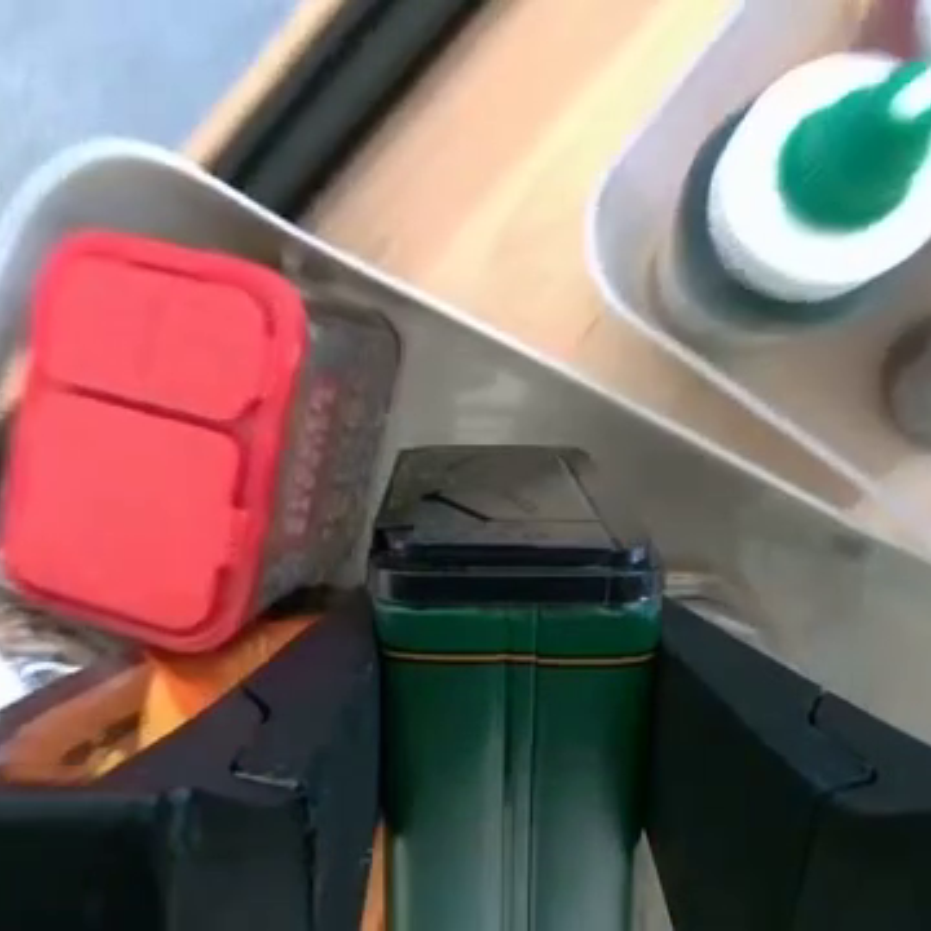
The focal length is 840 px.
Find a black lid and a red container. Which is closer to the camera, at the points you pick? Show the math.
Black lid: pixel (502, 528), depth: about 8.9 cm
Red container: pixel (197, 430), depth: about 13.3 cm
Compare the depths: 8.9 < 13.3
Closer: black lid
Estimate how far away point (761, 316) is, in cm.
13.0
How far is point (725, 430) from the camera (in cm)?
19.5
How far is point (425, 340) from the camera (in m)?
0.205
